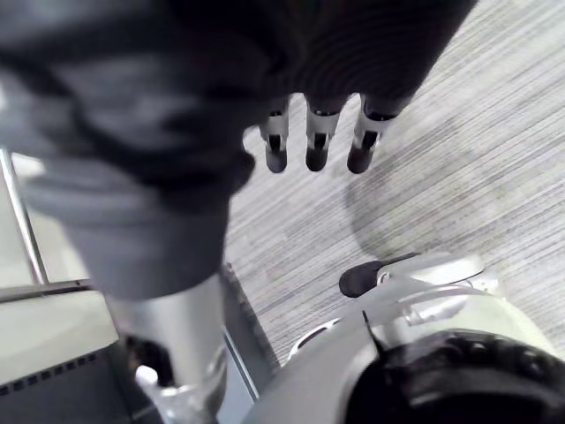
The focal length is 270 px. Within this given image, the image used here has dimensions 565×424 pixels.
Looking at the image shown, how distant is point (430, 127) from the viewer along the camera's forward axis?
1.848 feet

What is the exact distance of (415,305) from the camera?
182mm

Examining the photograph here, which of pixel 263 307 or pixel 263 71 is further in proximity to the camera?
pixel 263 307

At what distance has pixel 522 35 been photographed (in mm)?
510

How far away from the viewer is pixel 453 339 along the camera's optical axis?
142mm

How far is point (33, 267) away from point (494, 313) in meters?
0.876

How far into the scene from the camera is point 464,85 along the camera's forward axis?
54.3 centimetres

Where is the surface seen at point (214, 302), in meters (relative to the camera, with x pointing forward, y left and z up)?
(0.083, 0.019, -0.025)

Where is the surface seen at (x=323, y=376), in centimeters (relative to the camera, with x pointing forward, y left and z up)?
(14.0, -2.5, -8.0)

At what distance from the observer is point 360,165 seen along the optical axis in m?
0.224

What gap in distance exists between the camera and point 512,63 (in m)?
0.516

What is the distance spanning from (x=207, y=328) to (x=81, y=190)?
0.051 meters

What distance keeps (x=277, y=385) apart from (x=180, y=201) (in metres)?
0.129

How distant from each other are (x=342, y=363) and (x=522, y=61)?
27.43 inches

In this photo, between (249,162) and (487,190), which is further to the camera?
(487,190)

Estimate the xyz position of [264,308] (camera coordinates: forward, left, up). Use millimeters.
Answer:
(662, 27, -213)

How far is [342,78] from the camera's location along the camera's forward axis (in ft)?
0.293

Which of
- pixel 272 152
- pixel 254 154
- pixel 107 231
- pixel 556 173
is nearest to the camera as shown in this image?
pixel 107 231

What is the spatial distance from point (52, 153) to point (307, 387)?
143 millimetres

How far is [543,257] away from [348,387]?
580mm

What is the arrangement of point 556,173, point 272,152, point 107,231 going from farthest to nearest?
point 556,173 → point 272,152 → point 107,231

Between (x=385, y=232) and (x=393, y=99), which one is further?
(x=385, y=232)

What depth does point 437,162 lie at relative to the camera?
556 mm
